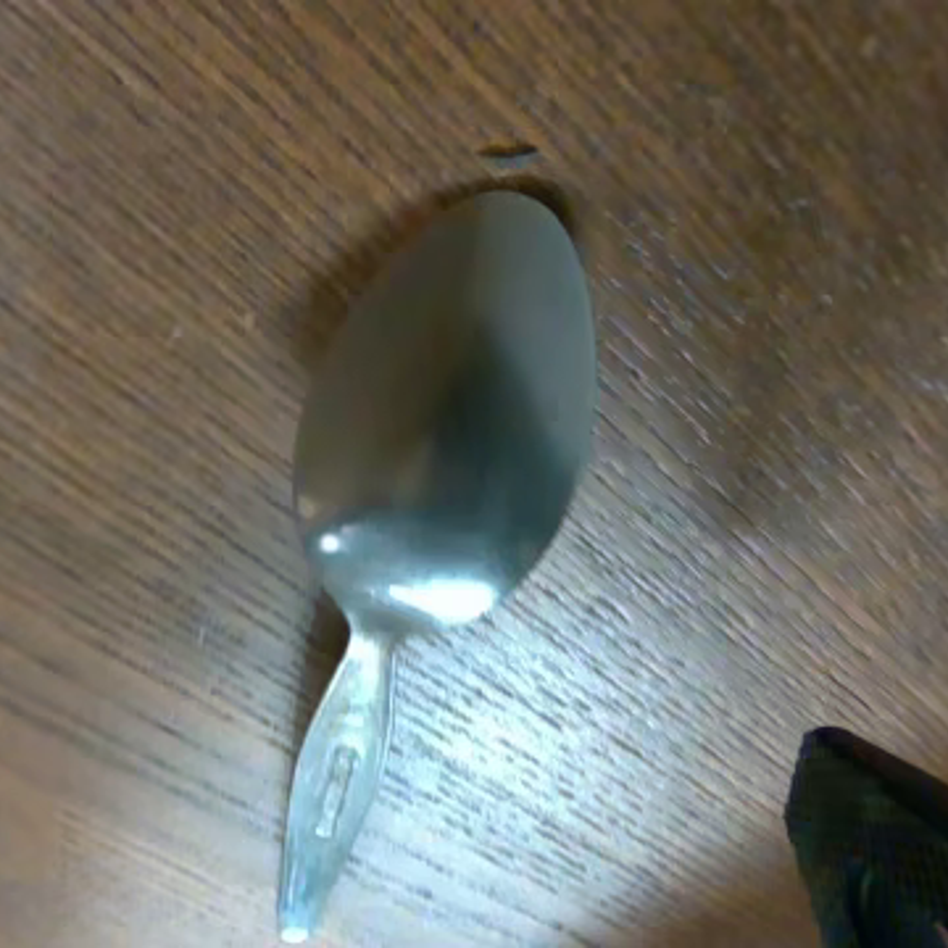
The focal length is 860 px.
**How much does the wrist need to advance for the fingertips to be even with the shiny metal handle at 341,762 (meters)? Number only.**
0.014

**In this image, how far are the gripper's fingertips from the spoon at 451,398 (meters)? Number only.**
0.044

